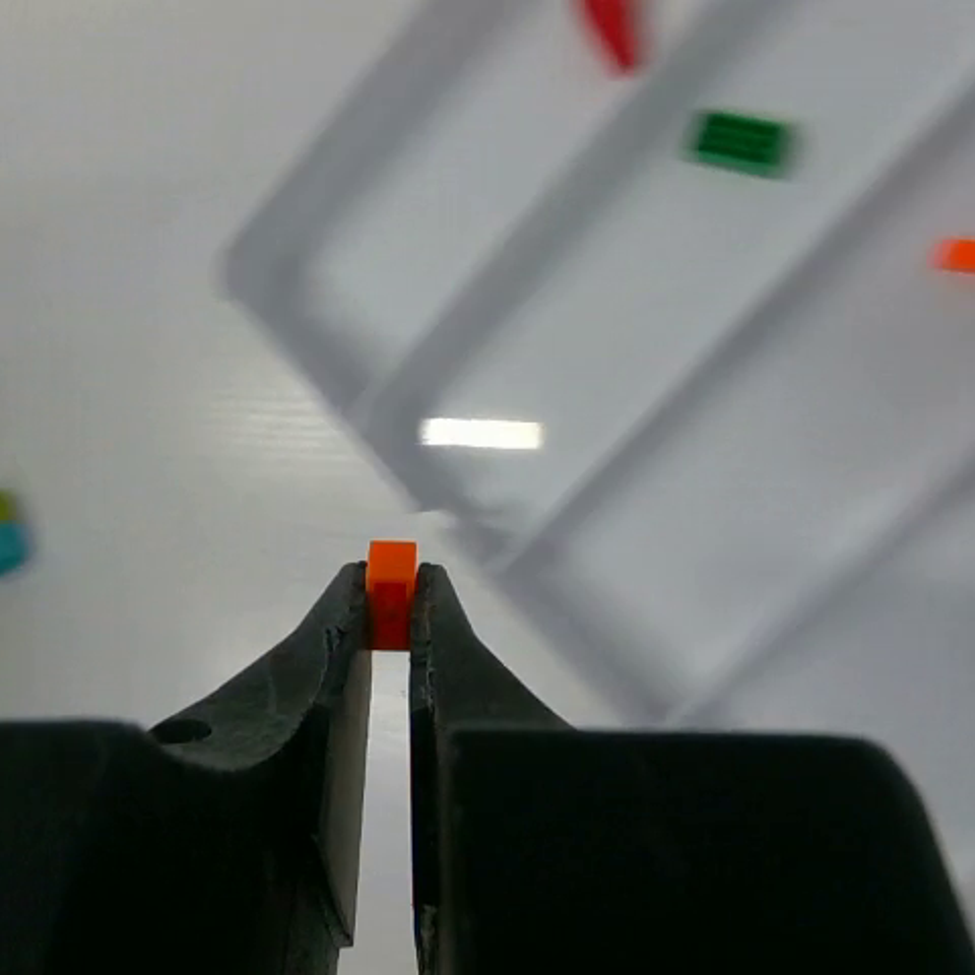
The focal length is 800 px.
1. How wide is the green lego seen at 740,141 where the fingers would close on it? Use centimetres.
1.9
2. Could you work out the distance between the tiny orange lego seen at 393,569 and the white tray seen at 305,305? Use centimetres.
24.6
3. Kindly provide the distance between the green lego seen at 740,141 and the red lego seen at 616,31. Use centimetres.
6.3
4. Can you estimate how long the green lego seen at 740,141 is? Use centimetres.
3.8
